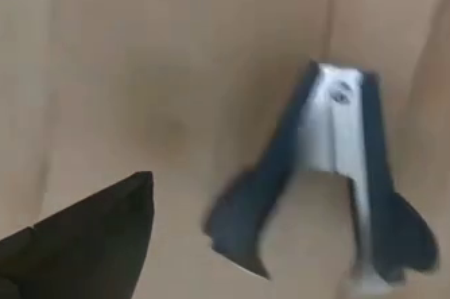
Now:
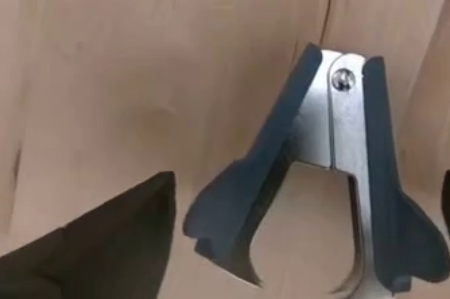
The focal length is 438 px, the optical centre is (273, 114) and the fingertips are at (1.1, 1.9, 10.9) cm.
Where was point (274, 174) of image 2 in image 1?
[281, 178]
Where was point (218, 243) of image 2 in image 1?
[232, 240]
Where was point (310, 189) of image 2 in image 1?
[315, 192]
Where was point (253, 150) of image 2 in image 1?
[263, 158]
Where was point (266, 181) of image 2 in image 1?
[274, 184]
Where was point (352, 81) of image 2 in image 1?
[350, 95]
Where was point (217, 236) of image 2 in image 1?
[230, 234]
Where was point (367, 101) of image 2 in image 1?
[364, 113]
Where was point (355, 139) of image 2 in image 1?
[353, 147]
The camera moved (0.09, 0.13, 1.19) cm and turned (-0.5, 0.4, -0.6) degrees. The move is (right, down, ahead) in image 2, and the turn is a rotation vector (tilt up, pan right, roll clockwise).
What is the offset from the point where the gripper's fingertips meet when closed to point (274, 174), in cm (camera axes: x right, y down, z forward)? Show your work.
Match in image 1: (281, 178)
Lens distortion: small
Corrected for the turn = (281, 178) rotated by (0.5, -0.4, 0.6) degrees = (277, 174)
Disparity in x = 277 - 274 = 3 px, too small to triangulate
Depth by eye ≈ 9.7 cm
Right of the camera = (x - centre x) · depth / focal length = (274 - 273) · 9.7 / 438 = 0.0 cm
Down from the camera = (y - centre y) · depth / focal length = (174 - 114) · 9.7 / 438 = 1.3 cm
From the fingertips = (right, down, depth) - fingertips = (0.0, 1.3, 9.7) - (1.1, 1.9, 10.9) = (-1.1, -0.6, -1.2) cm
If I closed now, would that point be between the fingertips? yes
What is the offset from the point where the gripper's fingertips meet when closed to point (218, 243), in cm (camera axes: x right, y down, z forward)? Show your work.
Match in image 1: (232, 240)
Lens distortion: small
Corrected for the turn = (232, 240) rotated by (0.5, -0.4, 0.6) degrees = (228, 236)
Disparity in x = 228 - 218 = 10 px
Pixels from centre = 228 - 273 = -45 px
Depth = (focal length · move right - pixels from centre · move ahead) / disparity = (438 · 0.09 - (-45) · 1.19) / 10 = (39.42 - (-53.55)) / 10 = 92.97 / 10 = 9.3 cm
Right of the camera = (x - centre x) · depth / focal length = (218 - 273) · 9.3 / 438 = -1.2 cm
Down from the camera = (y - centre y) · depth / focal length = (243 - 114) · 9.3 / 438 = 2.7 cm
From the fingertips = (right, down, depth) - fingertips = (-1.2, 2.7, 9.3) - (1.1, 1.9, 10.9) = (-2.3, 0.8, -1.6) cm
If I closed now, would that point be between the fingertips? maybe
